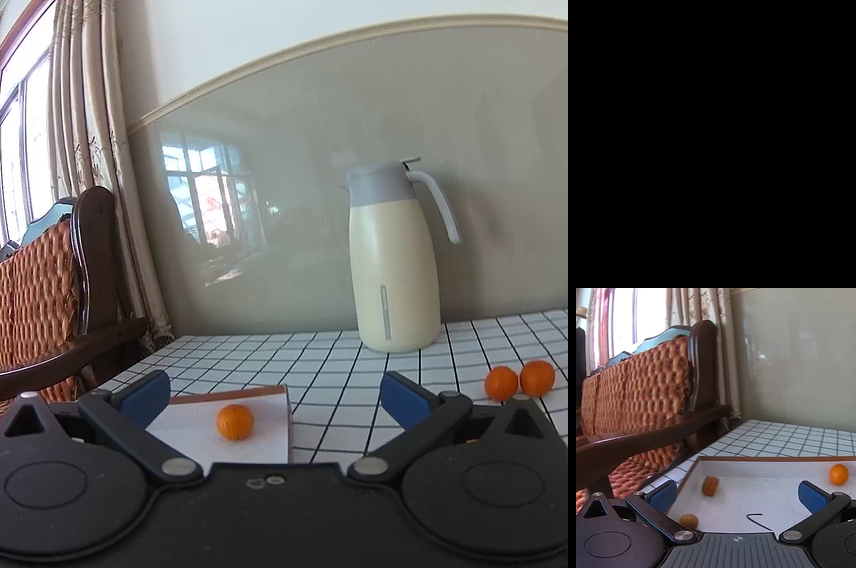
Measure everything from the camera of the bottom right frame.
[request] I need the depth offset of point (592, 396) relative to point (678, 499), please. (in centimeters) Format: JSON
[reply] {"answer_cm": 103.2}
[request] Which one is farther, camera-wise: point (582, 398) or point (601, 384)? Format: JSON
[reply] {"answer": "point (582, 398)"}
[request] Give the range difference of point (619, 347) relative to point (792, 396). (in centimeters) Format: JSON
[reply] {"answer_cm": 89.0}
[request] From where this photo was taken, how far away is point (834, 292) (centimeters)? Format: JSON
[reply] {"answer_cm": 41.0}
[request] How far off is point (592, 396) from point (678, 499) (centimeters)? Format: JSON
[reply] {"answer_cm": 148.1}
